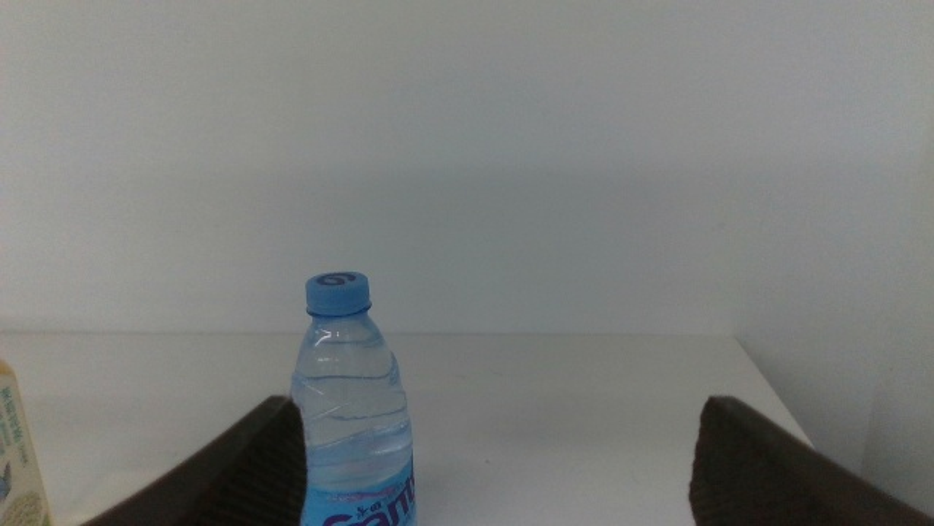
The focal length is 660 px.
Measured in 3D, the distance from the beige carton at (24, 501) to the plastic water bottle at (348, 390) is 18.7 cm.
